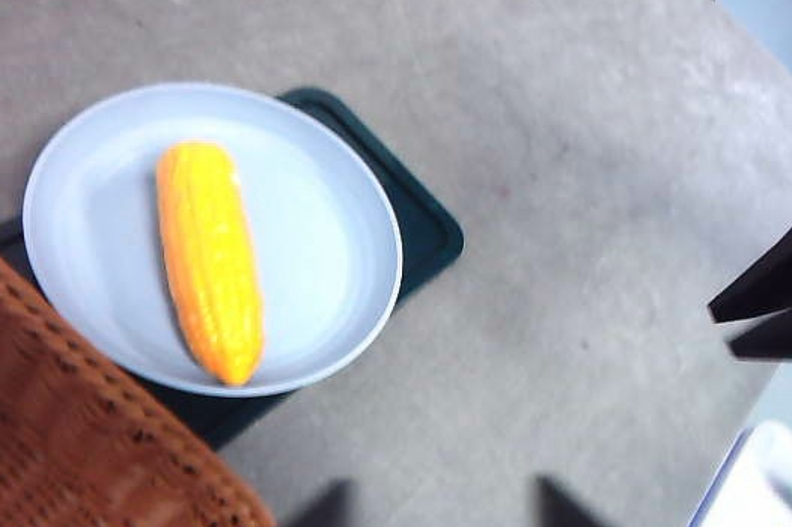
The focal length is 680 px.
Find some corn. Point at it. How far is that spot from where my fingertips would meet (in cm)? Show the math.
Where the fingertips would meet: at (450, 495), depth ≈ 12.3 cm
Corn: at (211, 262), depth ≈ 36.6 cm
Ahead = object depth - fingertip depth = 36.6 - 12.3 = 24.3 cm
Right of the fingertips ≈ -12.6 cm
Down from the fingertips ≈ -6.6 cm
Distance = √(ahead² + right² + down²) = √(24.3² + (-12.6)² + (-6.6)²) = 28.2 cm
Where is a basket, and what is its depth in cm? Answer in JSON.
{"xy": [42, 467], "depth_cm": 31.4}
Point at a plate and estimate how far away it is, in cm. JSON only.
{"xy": [330, 194], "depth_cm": 45.8}
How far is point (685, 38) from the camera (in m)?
0.75
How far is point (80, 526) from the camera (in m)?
0.31
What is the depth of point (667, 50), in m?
0.72
